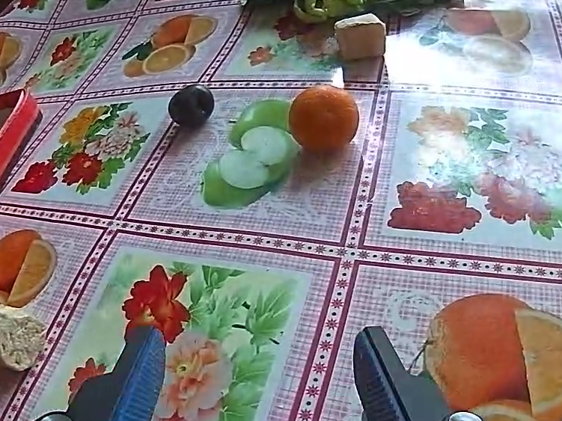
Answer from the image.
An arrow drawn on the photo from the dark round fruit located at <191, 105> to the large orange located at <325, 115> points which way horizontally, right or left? Right
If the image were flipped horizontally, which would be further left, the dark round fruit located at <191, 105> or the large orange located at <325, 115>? The large orange
